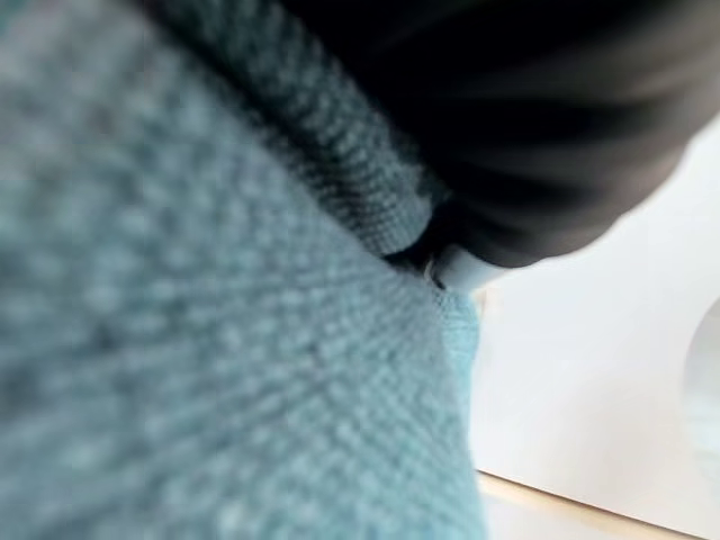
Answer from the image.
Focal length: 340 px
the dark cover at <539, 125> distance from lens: 4.4 centimetres
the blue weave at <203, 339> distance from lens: 3.8 centimetres
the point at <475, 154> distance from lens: 5.1 centimetres
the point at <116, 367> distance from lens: 3.3 centimetres
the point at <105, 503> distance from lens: 3.0 centimetres
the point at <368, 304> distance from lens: 5.6 centimetres
